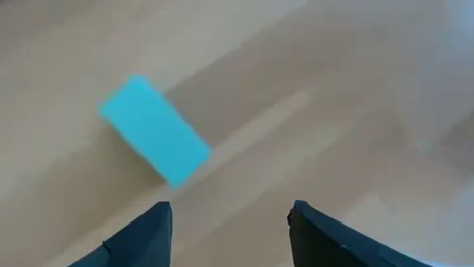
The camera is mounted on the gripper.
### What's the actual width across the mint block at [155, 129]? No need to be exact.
about 3 cm

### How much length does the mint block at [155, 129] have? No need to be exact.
about 6 cm

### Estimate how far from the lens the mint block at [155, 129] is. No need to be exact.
about 19 cm

